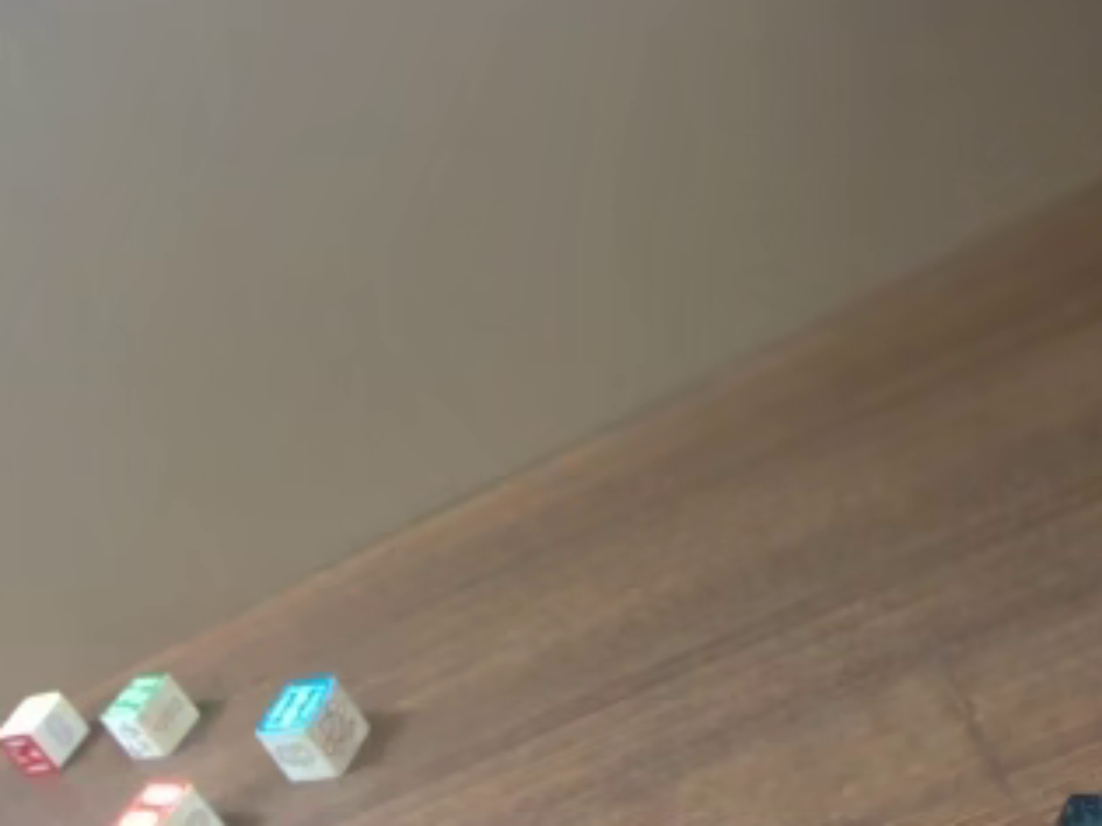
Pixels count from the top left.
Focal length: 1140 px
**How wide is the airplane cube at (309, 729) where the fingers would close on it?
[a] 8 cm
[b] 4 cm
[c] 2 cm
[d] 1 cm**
b

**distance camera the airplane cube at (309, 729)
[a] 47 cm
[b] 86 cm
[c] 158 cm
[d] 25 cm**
a

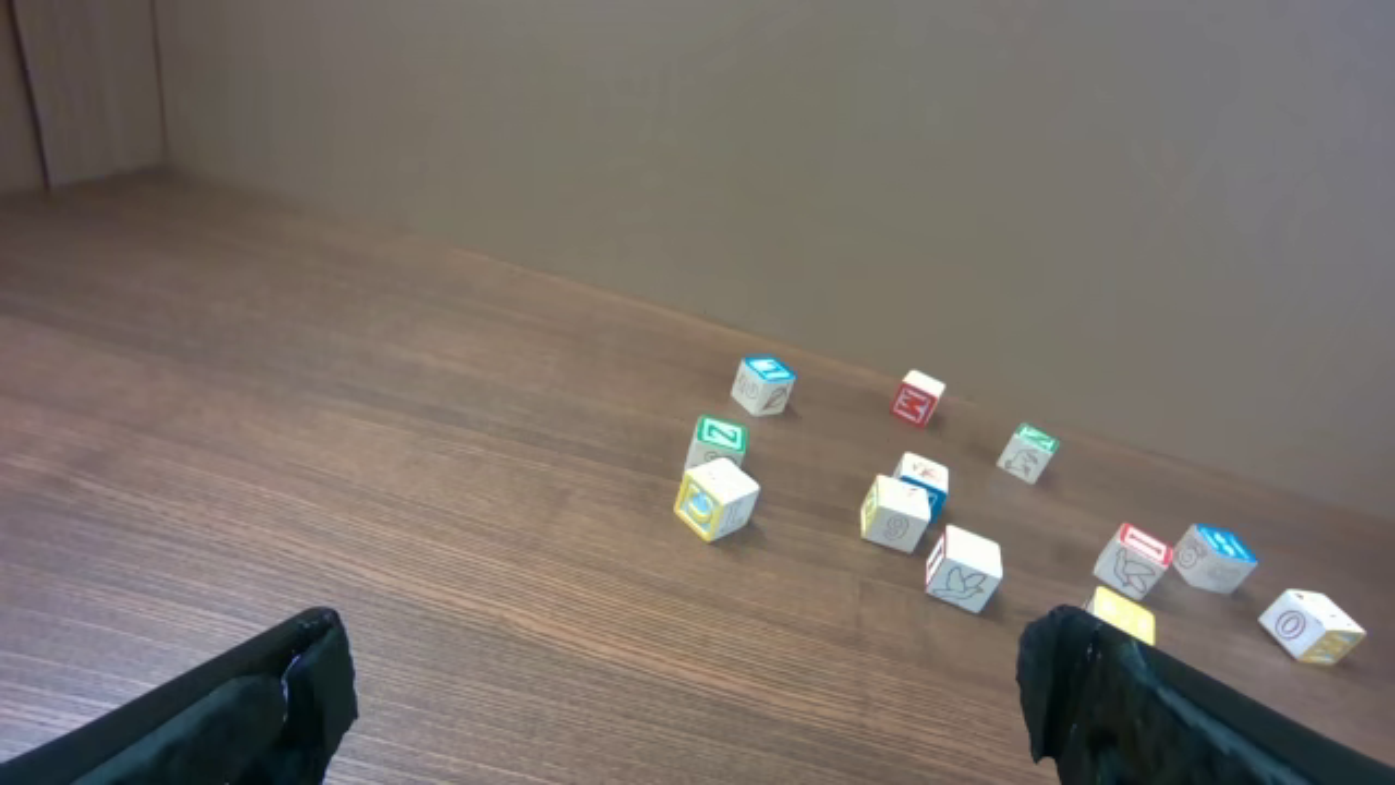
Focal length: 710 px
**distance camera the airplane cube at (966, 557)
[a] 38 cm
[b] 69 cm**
a

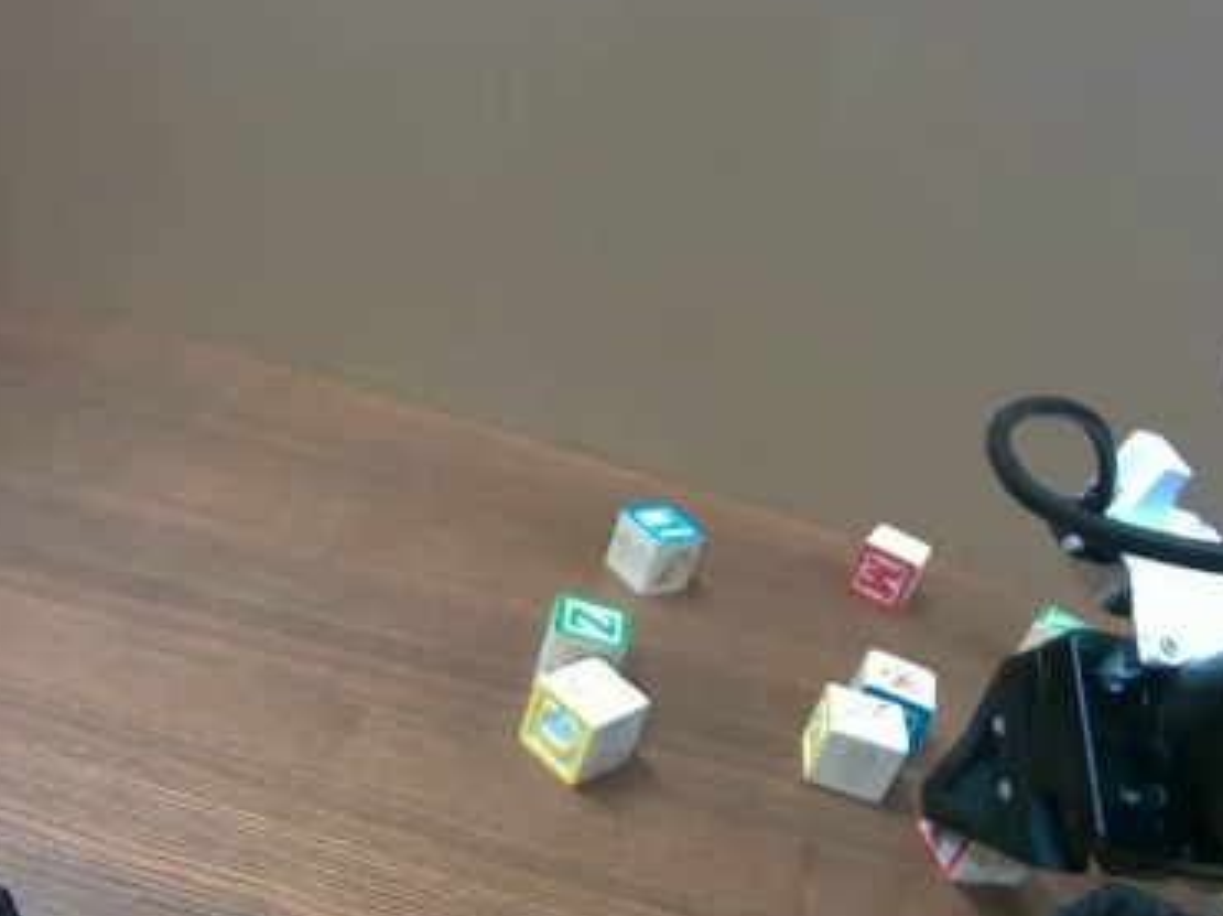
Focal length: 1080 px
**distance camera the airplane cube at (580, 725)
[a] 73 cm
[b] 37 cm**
b

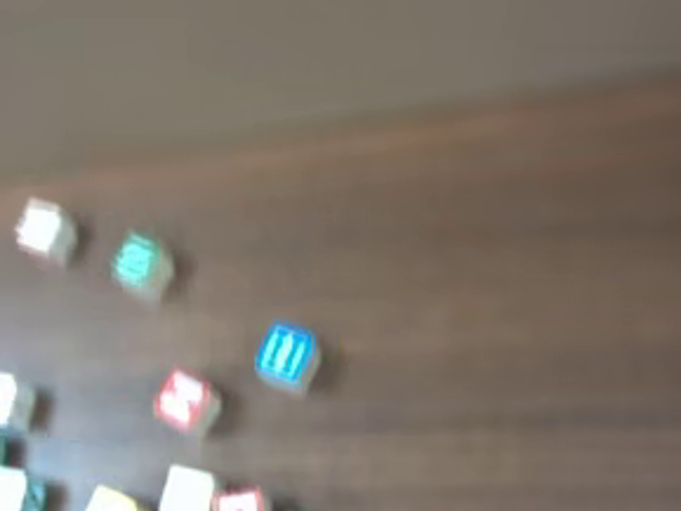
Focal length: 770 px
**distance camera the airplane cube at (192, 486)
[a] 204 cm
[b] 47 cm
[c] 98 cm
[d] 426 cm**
b

